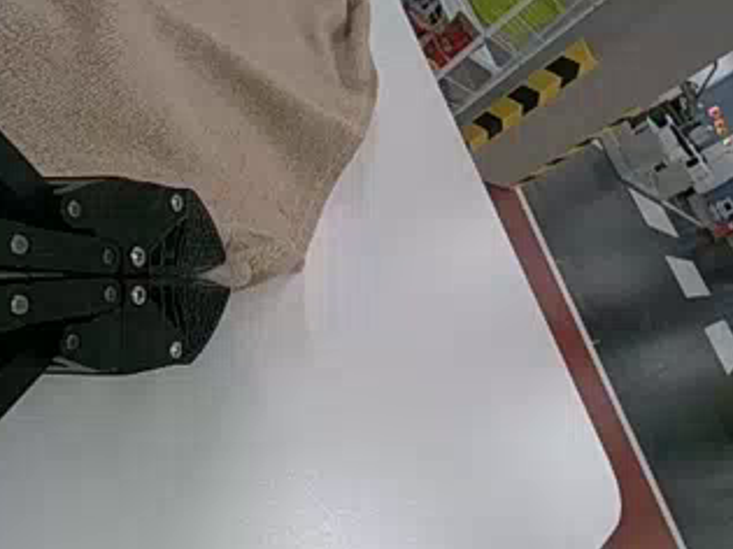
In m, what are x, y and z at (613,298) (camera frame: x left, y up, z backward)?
(-1.776, -0.176, -3.530)

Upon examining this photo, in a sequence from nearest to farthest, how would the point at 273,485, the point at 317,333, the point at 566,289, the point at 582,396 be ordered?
1. the point at 273,485
2. the point at 317,333
3. the point at 582,396
4. the point at 566,289

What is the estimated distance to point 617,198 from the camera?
17.136 ft

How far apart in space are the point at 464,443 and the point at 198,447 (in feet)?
0.55

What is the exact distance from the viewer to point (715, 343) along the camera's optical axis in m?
5.62

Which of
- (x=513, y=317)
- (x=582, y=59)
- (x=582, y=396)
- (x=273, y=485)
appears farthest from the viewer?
(x=582, y=396)

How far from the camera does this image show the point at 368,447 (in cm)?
25.7

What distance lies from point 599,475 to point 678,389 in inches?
157.80

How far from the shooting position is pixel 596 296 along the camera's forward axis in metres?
3.26

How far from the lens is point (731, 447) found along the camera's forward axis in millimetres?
4012

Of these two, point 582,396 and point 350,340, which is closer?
point 350,340

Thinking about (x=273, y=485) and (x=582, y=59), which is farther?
(x=582, y=59)

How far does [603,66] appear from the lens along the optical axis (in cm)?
204.2

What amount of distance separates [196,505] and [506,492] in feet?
0.66

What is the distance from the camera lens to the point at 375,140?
1.316 feet

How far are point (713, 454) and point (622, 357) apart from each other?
133.1 centimetres

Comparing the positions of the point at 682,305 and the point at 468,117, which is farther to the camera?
the point at 682,305

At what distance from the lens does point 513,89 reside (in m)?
2.09

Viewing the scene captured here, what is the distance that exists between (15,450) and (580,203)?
434.7 centimetres

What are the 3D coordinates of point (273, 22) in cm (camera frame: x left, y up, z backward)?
(6.9, 18.8, -37.8)

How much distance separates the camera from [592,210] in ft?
13.87

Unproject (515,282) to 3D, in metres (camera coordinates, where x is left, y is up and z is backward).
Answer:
(-0.136, -0.007, -0.455)

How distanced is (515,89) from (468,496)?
2.10 m
